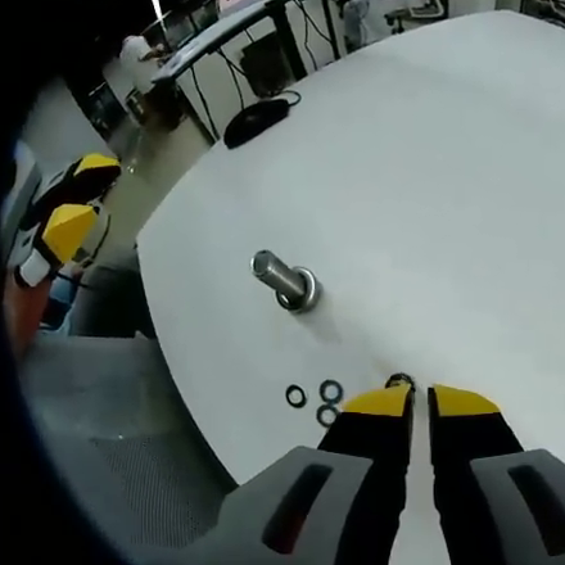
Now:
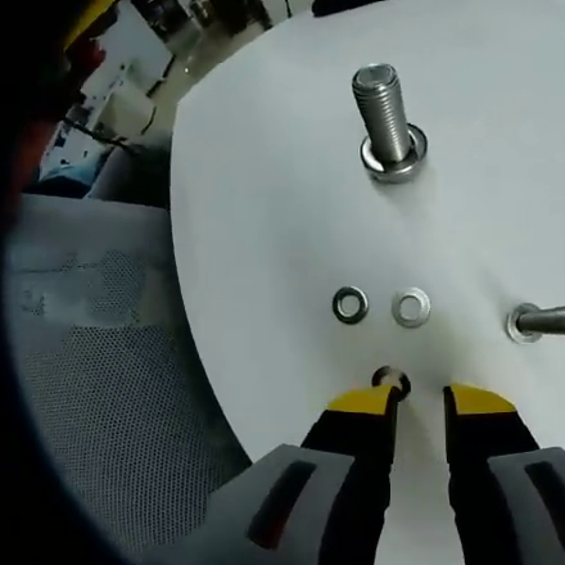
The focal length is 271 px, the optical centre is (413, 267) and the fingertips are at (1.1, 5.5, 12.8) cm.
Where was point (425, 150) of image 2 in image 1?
[317, 286]
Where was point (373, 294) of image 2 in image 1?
[308, 386]
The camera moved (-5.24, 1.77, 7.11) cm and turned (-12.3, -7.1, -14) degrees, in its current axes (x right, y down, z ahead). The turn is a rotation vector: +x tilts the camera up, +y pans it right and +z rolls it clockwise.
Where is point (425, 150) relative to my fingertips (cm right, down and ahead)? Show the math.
In image 1: (317, 286)
Lens distortion: too large to triangulate
Estimated depth: about 13.5 cm
Right of the camera: about 0.7 cm
Down from the camera: about -6.2 cm
Offset = (right, down, depth) - fingertips = (0.7, -6.2, 13.5) - (1.1, 5.5, 12.8) = (-0.4, -11.7, 0.7) cm
Between the fingers? no
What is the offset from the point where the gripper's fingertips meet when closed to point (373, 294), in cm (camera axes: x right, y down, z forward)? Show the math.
In image 1: (308, 386)
Lens distortion: too large to triangulate
Estimated depth: about 13.7 cm
Right of the camera = (x - centre x) * depth / focal length = (373 - 413) * 13.7 / 271 = -2.0 cm
Down from the camera = (y - centre y) * depth / focal length = (294 - 267) * 13.7 / 271 = 1.4 cm
Offset = (right, down, depth) - fingertips = (-2.0, 1.4, 13.7) - (1.1, 5.5, 12.8) = (-3.1, -4.1, 0.9) cm
Between the fingers? no
